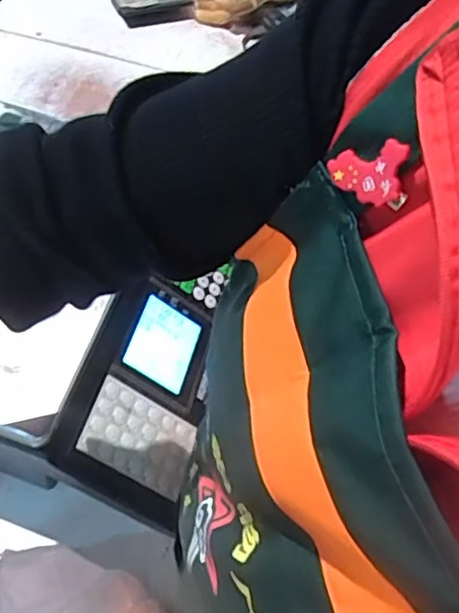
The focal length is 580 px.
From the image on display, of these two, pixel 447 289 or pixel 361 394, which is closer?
pixel 447 289

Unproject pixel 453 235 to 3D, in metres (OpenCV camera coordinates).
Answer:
(0.075, -0.025, 0.201)

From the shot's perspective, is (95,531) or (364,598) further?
(95,531)

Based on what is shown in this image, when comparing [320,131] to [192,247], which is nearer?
[320,131]

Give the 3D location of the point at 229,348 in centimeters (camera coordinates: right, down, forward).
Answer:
(-0.1, 2.1, 32.5)

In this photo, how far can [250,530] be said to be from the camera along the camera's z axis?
0.324 m

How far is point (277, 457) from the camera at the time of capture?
266 mm

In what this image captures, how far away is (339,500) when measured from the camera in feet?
0.781

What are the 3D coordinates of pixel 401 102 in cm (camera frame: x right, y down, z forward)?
(6.8, -8.1, 22.5)

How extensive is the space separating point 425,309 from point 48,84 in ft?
2.838

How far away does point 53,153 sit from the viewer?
0.297 meters

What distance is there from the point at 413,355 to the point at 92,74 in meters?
0.872

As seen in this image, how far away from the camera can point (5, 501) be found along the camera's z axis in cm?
58.5

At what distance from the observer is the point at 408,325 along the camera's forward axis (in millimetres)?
242

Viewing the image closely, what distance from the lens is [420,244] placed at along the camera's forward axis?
0.227m

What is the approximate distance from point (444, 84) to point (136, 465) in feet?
1.448

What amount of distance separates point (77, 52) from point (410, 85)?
0.887 meters

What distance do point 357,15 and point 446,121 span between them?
0.225 feet

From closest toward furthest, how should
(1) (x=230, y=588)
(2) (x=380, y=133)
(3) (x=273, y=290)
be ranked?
(2) (x=380, y=133) → (3) (x=273, y=290) → (1) (x=230, y=588)

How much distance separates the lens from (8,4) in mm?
959

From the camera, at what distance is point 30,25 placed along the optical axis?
3.178 ft

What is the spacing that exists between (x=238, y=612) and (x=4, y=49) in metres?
0.945

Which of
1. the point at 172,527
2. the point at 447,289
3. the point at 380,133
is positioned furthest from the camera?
the point at 172,527
